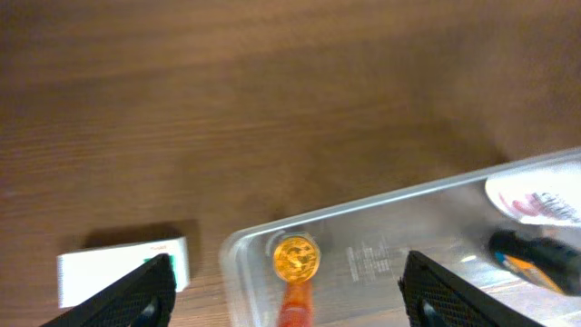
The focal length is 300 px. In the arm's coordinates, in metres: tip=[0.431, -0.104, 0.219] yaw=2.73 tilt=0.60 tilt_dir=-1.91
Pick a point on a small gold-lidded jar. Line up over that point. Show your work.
Small gold-lidded jar: at (297, 253)
Where the gripper would land: (300, 225)
Error right in the picture ≈ -0.001 m
Error up in the picture ≈ -0.022 m
Picture right, in the arm's axes = (cos(yaw), sin(yaw)) = (cos(2.73), sin(2.73)) = (-0.916, 0.400)
Picture up, in the arm's axes = (-sin(yaw), cos(yaw)) = (-0.400, -0.916)
Move = error right × picture right + error up × picture up = -0.001 × (-0.916, 0.400) + (-0.022) × (-0.400, -0.916) = (0.010, 0.020) m
Goal = tip + move = (0.431, -0.104) + (0.010, 0.020) = (0.441, -0.084) m
Length of the move = √(0.010² + 0.020²) = 0.022 m
Lined up already (within 0.02 m)? 0.022 ≥ 0.02, so no
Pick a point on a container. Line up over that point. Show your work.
Container: at (437, 218)
Where the gripper would land: (300, 225)
Error right in the picture ≈ 0.147 m
Error up in the picture ≈ 0.008 m
Picture right, in the arm's axes = (cos(yaw), sin(yaw)) = (cos(2.73), sin(2.73)) = (-0.916, 0.400)
Picture up, in the arm's axes = (-sin(yaw), cos(yaw)) = (-0.400, -0.916)
Move = error right × picture right + error up × picture up = 0.147 × (-0.916, 0.400) + 0.008 × (-0.400, -0.916) = (-0.138, 0.051) m
Goal = tip + move = (0.431, -0.104) + (-0.138, 0.051) = (0.293, -0.053) m
Length of the move = √((-0.138)² + 0.051²) = 0.147 m
Lined up already (within 0.02 m)? 0.147 ≥ 0.02, so no
